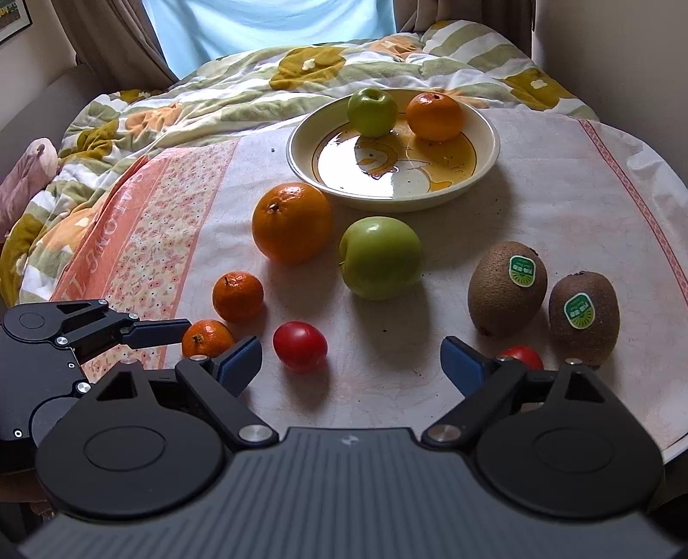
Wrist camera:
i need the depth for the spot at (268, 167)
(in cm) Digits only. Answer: 32.8
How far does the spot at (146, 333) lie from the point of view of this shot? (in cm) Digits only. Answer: 17.1
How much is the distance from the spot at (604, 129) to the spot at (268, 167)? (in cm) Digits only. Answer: 42.8
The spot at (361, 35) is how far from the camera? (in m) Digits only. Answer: 1.215
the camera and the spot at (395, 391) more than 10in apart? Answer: no
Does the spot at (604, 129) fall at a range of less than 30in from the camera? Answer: yes
